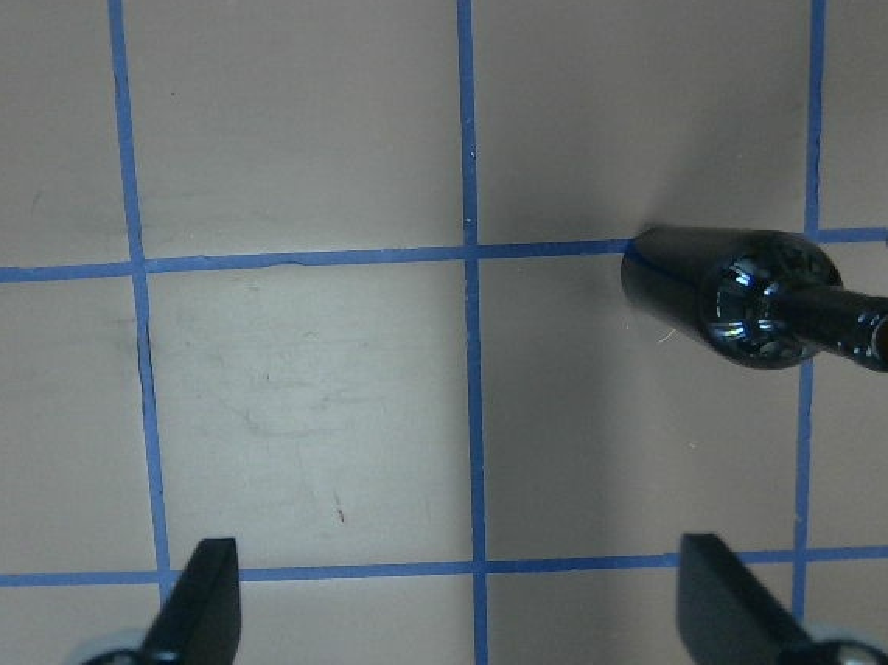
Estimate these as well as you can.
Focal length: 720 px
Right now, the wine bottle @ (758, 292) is 0.25 m from the gripper tips.
